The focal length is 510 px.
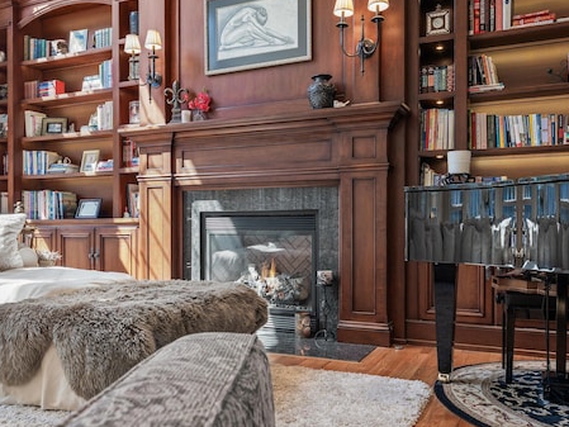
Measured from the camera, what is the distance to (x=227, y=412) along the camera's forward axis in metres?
0.47

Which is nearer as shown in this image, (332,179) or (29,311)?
(29,311)

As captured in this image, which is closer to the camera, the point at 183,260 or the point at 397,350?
the point at 397,350

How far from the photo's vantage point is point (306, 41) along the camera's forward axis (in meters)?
3.88

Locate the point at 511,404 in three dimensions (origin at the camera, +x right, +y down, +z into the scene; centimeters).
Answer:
(103, 87, 235)

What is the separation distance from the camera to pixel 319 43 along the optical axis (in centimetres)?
385

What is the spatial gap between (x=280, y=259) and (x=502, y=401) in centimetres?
199

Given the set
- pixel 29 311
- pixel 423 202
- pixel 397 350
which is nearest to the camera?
pixel 29 311

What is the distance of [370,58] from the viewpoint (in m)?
3.67

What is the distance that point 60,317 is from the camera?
1988 millimetres

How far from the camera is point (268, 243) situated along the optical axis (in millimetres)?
4055

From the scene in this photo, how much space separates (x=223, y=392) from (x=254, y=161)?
11.5 ft

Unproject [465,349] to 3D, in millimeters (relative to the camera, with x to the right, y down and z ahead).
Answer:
(1215, 914, 3483)

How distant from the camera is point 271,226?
13.1 feet

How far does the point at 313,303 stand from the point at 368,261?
56cm

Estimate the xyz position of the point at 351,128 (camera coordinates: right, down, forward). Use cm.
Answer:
(46, -59, 362)

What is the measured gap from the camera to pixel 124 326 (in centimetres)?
187

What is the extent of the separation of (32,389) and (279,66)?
2.83 m

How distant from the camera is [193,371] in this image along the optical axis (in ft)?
1.77

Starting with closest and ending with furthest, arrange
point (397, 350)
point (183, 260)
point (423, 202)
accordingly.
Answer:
1. point (423, 202)
2. point (397, 350)
3. point (183, 260)

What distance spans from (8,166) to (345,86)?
349cm

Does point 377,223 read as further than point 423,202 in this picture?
Yes

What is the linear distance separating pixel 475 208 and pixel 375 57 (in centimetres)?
183
